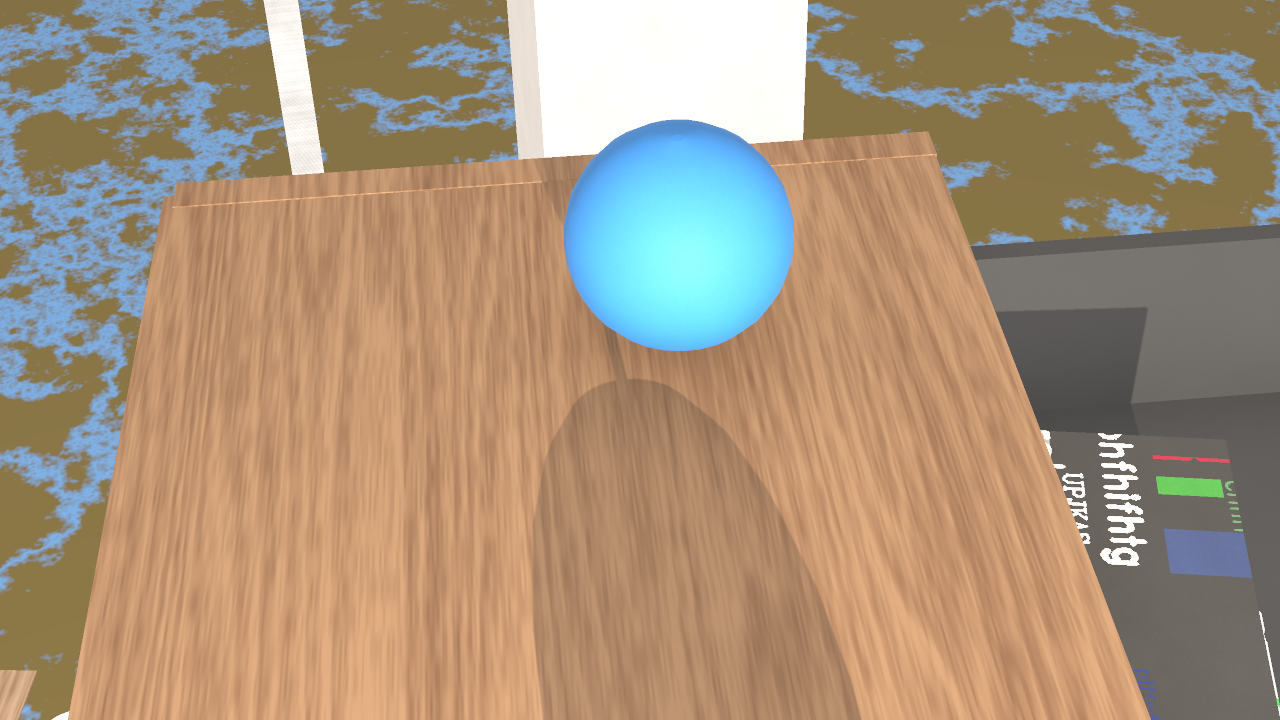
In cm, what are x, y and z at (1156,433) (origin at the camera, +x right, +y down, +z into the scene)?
(18.5, 2.6, 68.6)

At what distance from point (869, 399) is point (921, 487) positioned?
1.52 inches

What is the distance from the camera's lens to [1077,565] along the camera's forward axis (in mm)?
493

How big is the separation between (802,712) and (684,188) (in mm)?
148

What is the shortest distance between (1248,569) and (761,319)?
156 mm

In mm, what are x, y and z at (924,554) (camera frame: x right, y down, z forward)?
(74, 51, 498)

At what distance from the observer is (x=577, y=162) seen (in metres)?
0.644

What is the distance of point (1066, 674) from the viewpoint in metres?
0.465

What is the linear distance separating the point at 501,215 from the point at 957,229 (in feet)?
0.482

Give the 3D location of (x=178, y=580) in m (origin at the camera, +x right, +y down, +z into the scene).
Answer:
(-0.120, 0.057, 0.497)

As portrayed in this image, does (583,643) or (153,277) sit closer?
(583,643)

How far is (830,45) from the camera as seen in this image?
283.1 centimetres

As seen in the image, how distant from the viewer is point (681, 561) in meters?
0.498

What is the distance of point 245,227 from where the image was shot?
0.620m

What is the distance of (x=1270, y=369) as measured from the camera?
0.695 metres

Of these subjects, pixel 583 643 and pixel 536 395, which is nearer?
pixel 583 643

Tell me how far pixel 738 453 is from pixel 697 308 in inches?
1.64

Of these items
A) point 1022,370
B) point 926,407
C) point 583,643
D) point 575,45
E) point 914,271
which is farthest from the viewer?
point 575,45

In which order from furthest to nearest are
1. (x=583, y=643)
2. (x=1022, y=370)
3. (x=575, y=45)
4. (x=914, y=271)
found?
(x=575, y=45) > (x=1022, y=370) > (x=914, y=271) > (x=583, y=643)

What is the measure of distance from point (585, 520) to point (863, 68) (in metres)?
2.339

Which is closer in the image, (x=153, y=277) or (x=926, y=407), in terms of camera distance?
(x=926, y=407)

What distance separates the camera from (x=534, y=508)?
515 millimetres

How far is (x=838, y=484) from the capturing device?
0.519 meters
